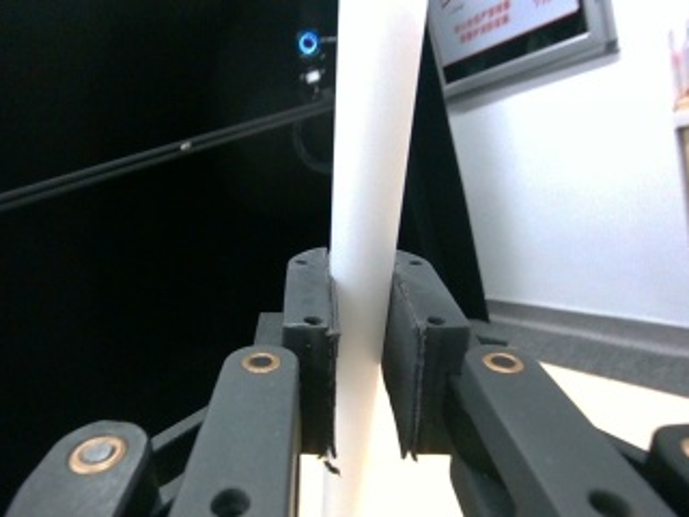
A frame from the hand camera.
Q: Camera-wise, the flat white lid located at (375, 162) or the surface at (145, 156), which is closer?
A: flat white lid located at (375, 162)
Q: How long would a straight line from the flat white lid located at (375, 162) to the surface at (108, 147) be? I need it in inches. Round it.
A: 51
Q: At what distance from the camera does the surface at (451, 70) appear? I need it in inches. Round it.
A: 66
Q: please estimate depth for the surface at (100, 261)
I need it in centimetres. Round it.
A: 118
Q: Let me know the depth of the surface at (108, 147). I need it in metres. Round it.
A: 1.18
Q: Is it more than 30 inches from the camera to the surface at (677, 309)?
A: yep
